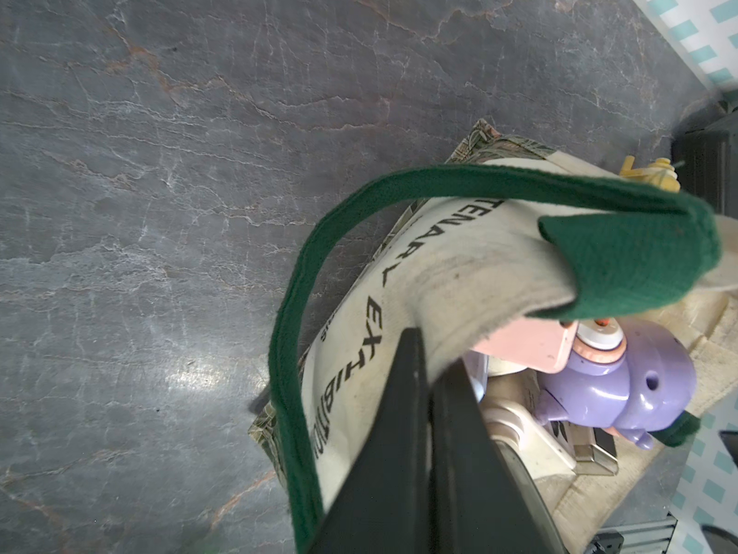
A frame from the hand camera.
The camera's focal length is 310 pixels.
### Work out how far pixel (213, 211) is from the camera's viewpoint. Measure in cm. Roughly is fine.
The depth is 27 centimeters.

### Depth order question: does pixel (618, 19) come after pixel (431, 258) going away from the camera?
yes

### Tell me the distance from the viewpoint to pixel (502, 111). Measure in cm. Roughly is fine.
Close to 33 centimeters.

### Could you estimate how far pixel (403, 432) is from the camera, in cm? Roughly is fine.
Its depth is about 6 centimeters.

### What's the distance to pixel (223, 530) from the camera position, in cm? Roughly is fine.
About 30 centimeters.

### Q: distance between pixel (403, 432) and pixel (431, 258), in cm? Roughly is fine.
My estimate is 6 centimeters.

